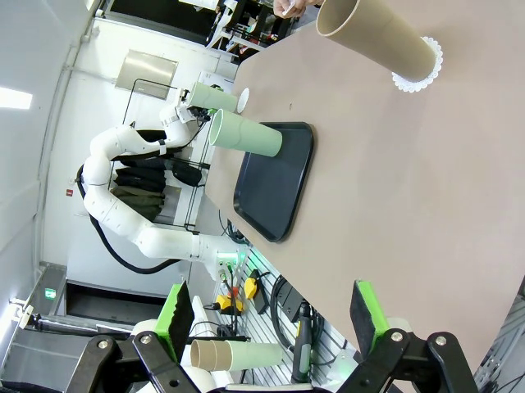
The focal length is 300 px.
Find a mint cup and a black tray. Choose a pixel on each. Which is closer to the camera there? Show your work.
Mint cup: pixel (232, 131), depth ≈ 62.8 cm
Black tray: pixel (271, 182), depth ≈ 71.2 cm
Depths: 62.8 < 71.2
Answer: mint cup
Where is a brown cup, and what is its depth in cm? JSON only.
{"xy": [365, 26], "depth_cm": 27.5}
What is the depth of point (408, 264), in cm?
34.0
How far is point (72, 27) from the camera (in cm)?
273.0
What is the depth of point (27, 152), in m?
2.769
